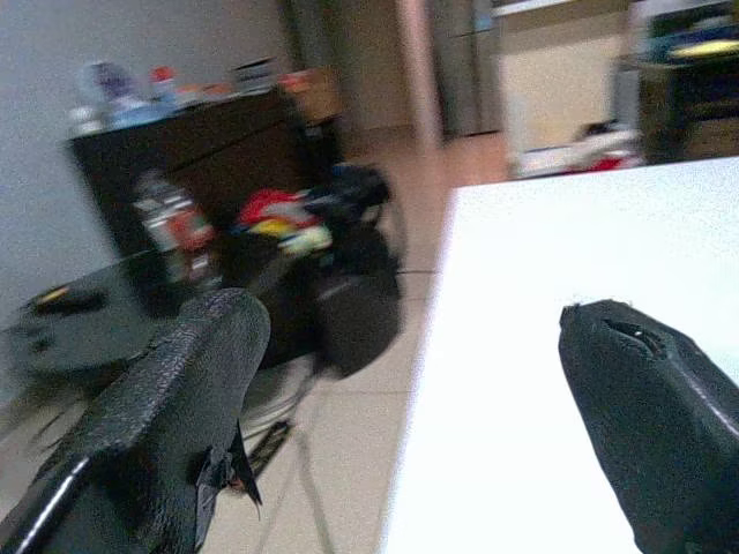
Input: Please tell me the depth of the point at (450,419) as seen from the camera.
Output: Approx. 28.7 cm
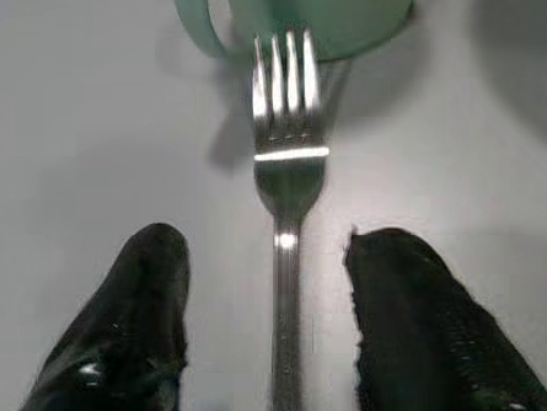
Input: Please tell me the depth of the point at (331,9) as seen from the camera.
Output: Approx. 16.6 cm
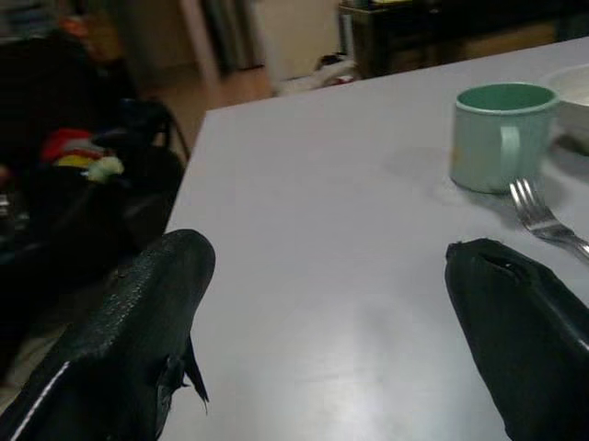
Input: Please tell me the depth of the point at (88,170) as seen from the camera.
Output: Approx. 116.6 cm
